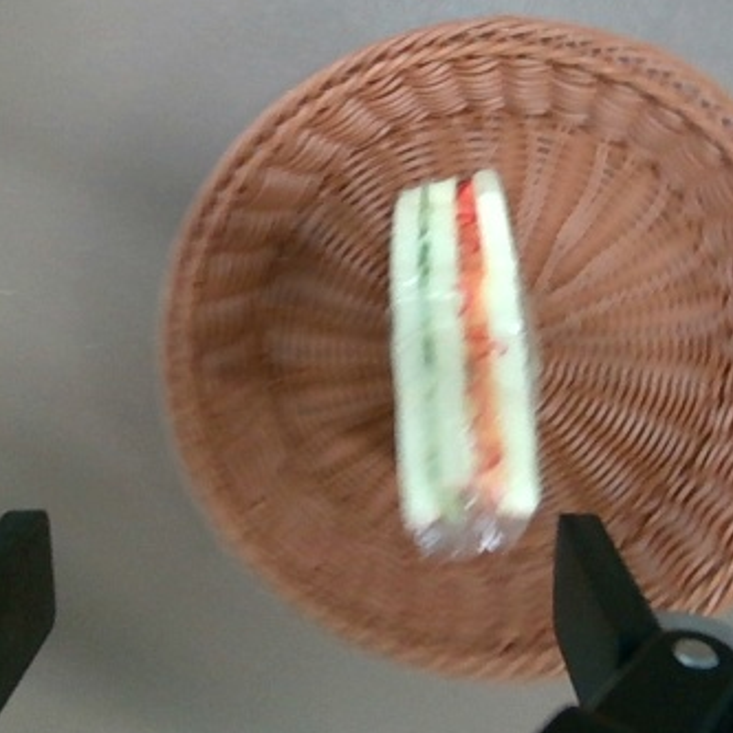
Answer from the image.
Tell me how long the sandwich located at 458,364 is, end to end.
roughly 153 mm
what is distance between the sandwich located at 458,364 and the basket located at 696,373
roughly 141 mm
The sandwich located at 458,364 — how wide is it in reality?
roughly 53 mm
